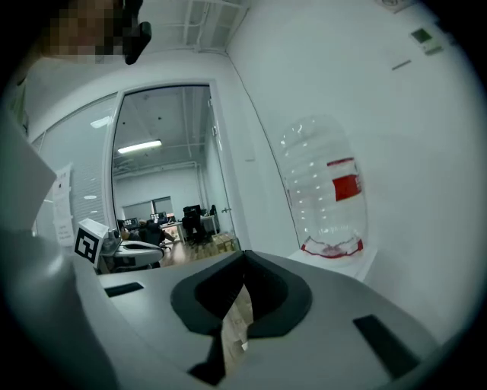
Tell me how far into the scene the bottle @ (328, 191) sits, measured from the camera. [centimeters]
25.8cm
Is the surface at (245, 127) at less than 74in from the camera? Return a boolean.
True
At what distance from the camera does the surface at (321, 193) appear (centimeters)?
27.2cm
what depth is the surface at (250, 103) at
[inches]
32.7in
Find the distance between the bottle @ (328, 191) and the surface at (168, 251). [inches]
160.1in
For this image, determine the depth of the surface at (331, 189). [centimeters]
25.1cm
